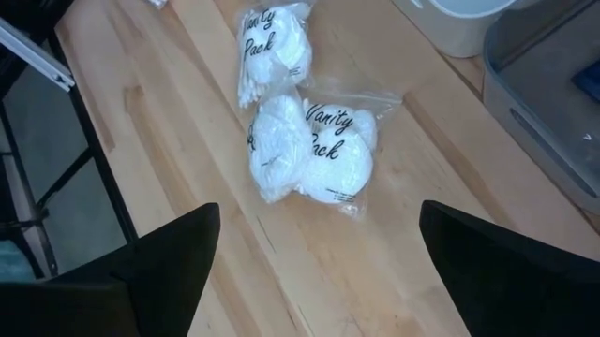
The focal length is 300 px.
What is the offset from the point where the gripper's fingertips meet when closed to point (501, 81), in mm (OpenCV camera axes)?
(90, -61, 42)

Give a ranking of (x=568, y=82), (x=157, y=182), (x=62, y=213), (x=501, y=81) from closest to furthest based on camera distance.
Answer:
(x=501, y=81), (x=568, y=82), (x=157, y=182), (x=62, y=213)

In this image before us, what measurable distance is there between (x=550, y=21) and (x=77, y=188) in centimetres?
225.4

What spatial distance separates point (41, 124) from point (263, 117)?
2.51 metres

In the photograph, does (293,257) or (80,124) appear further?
(80,124)

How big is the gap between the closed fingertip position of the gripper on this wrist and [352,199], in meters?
0.13

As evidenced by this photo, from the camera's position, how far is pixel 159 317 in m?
0.07

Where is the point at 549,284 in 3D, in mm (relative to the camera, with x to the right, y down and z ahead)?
(52, 24, 63)

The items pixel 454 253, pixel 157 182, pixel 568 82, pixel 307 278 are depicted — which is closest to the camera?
pixel 454 253

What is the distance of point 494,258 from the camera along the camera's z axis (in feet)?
0.26

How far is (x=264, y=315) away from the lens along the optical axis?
286 mm

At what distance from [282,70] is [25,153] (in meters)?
2.66

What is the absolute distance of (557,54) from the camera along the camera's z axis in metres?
0.20

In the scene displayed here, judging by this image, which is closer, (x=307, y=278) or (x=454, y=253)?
(x=454, y=253)

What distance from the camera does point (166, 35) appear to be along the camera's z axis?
0.36 m

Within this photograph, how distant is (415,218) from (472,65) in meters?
0.12

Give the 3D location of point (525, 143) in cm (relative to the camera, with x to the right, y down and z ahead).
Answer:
(15.5, -1.6, 20.6)

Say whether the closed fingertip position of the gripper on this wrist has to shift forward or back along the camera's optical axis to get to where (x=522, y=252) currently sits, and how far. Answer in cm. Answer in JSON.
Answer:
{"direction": "back", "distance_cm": 3.9}

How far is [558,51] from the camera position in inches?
8.06

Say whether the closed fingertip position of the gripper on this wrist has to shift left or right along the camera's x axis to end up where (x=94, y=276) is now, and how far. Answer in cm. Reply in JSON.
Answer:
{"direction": "left", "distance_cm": 5.0}

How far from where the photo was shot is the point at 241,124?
309 mm

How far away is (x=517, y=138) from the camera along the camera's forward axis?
0.21 metres

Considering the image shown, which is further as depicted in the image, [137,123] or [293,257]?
[137,123]

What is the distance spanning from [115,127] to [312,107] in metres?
0.28

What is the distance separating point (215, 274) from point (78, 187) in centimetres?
198.5

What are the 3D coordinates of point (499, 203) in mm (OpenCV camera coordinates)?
(142, 26, 215)

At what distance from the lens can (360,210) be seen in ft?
0.81
